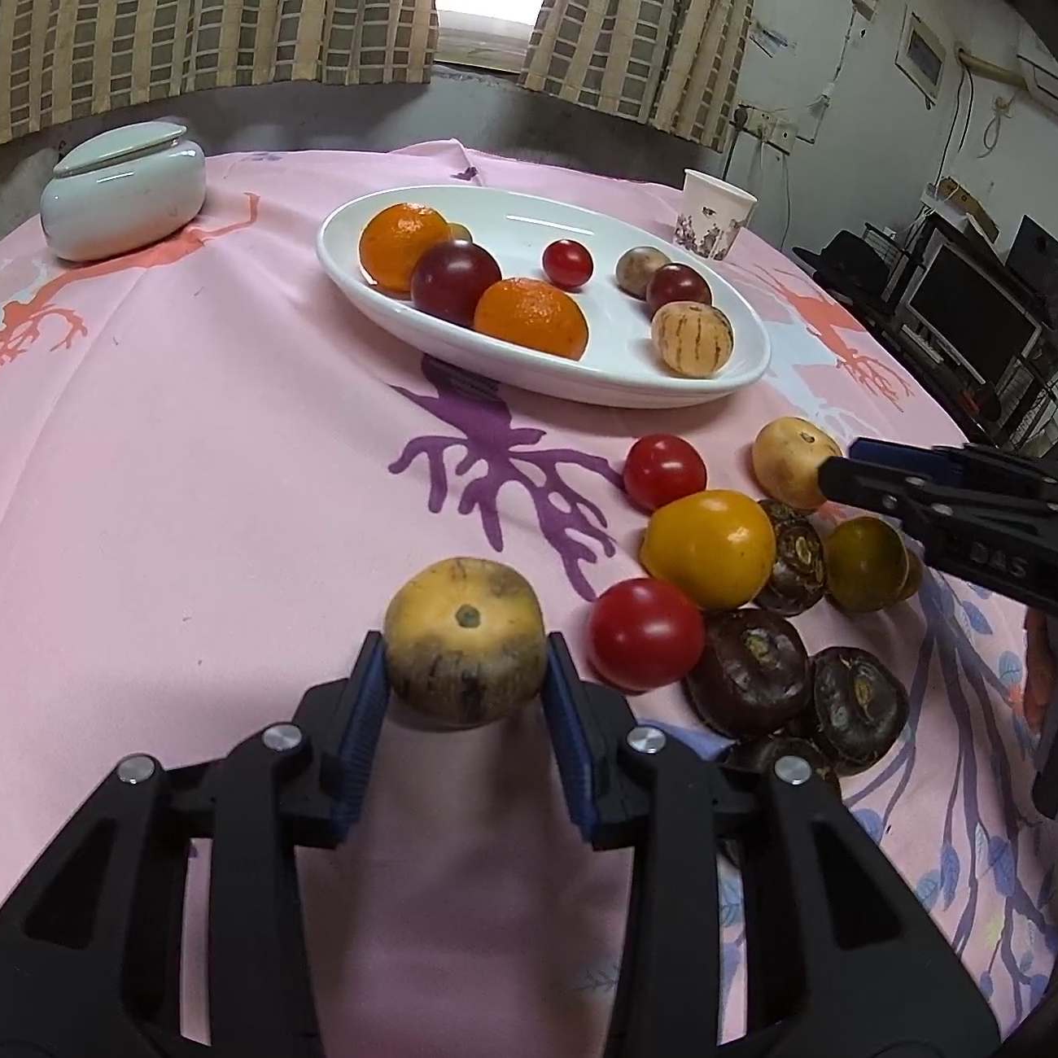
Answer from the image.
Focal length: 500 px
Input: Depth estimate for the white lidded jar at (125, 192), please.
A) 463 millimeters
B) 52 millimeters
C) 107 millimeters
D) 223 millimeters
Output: D
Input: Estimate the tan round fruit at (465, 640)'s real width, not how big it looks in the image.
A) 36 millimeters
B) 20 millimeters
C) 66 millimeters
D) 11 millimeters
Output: A
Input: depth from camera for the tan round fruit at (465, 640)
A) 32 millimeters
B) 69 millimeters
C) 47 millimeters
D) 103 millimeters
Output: D
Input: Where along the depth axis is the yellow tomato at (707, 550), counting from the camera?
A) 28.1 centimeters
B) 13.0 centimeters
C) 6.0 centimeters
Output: B
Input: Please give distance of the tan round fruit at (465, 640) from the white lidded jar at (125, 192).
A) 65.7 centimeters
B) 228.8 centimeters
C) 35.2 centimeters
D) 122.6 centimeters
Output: C
